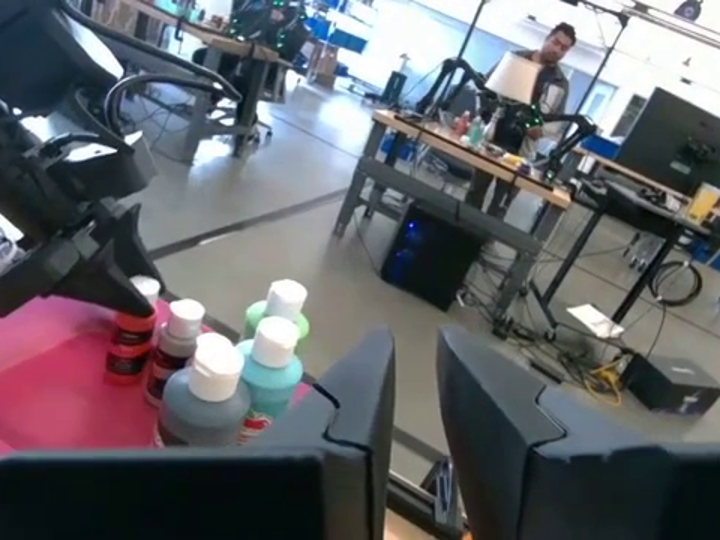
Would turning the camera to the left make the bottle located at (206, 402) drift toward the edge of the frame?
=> no
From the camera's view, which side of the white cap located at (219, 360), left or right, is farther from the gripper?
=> left
